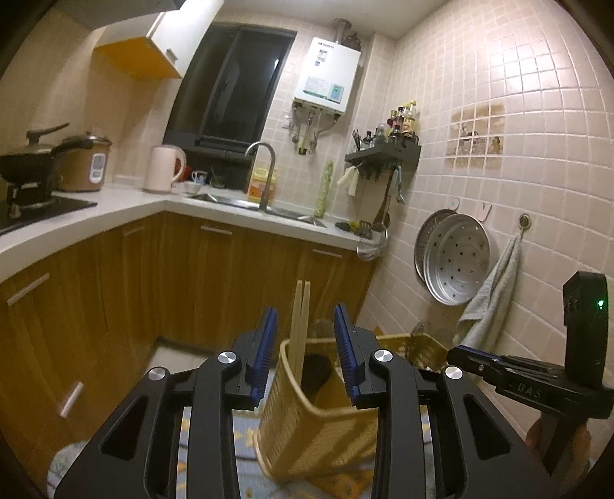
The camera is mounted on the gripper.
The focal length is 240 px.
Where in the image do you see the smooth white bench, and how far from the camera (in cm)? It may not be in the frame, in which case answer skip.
(115, 215), 50.9 centimetres

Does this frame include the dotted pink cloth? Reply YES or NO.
NO

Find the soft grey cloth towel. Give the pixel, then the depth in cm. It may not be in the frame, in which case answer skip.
(495, 295), 40.2 centimetres

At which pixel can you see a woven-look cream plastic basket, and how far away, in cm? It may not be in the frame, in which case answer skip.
(307, 429), 12.0 centimetres

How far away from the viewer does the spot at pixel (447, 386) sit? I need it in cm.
Approximately 6.1 centimetres

